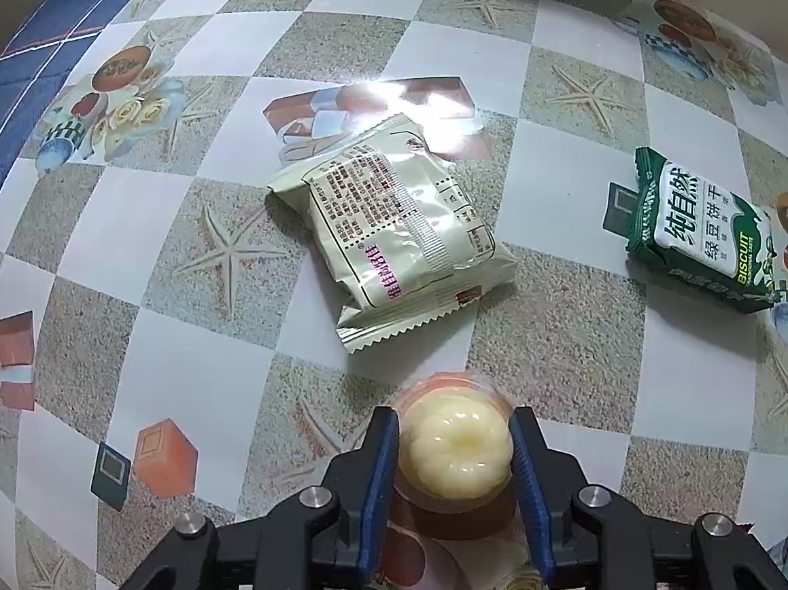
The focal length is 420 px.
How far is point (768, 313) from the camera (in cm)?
16.0
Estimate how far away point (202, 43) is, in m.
0.175
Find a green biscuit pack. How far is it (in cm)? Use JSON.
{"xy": [694, 230], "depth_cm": 13.7}
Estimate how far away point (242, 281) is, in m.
0.143
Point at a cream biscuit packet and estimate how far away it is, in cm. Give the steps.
Position in the image: (400, 233)
Opposite edges: (325, 260), (464, 194)
Span in the image = sqrt((464 - 325)**2 + (260 - 194)**2) = 154 px
Real span ~ 5.2 cm
Depth = focal length * real span / span in the image = 420 * 5.2 / 154 = 14.2 cm
